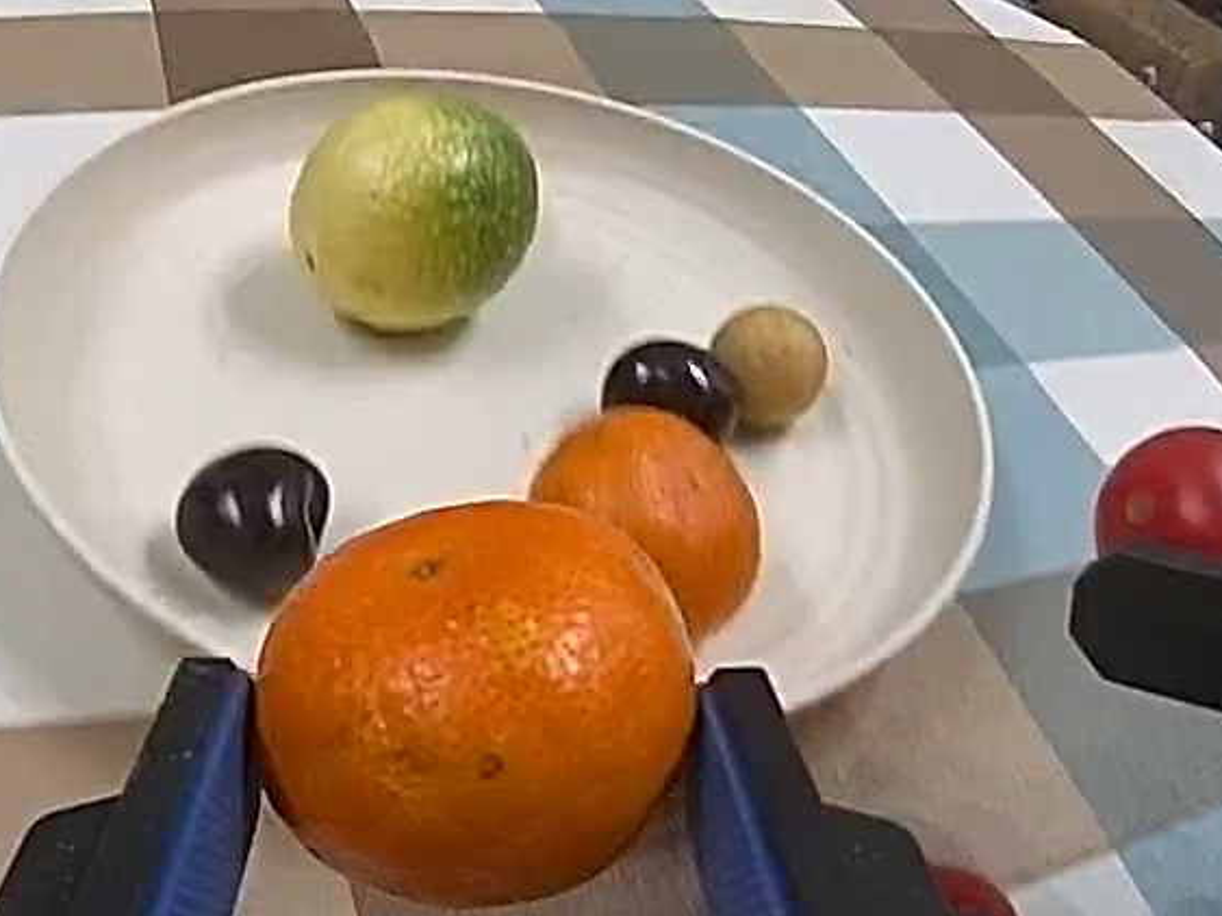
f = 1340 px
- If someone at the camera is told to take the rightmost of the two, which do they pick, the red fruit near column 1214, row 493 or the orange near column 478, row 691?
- the red fruit
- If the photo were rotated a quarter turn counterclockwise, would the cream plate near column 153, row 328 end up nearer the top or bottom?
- bottom
